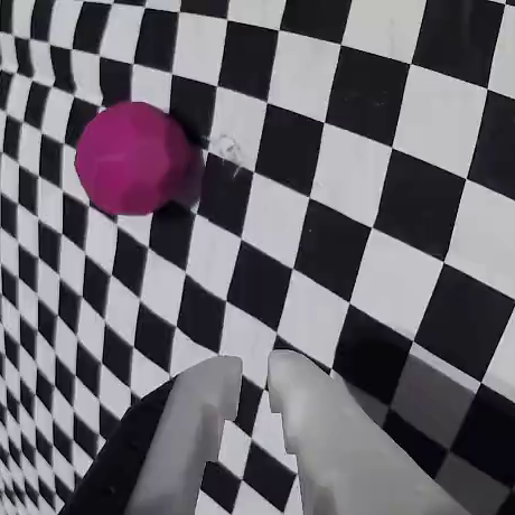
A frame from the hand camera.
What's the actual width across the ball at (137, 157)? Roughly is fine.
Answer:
about 3 centimetres
